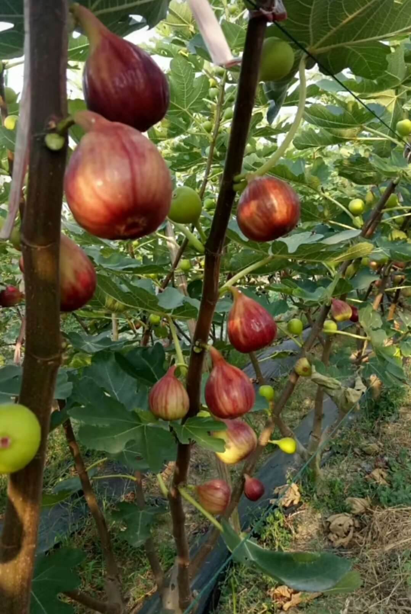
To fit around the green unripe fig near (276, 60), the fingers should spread 1.1 inches.
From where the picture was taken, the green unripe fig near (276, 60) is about 19.6 inches away.
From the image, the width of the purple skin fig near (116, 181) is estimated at 2.3 inches.
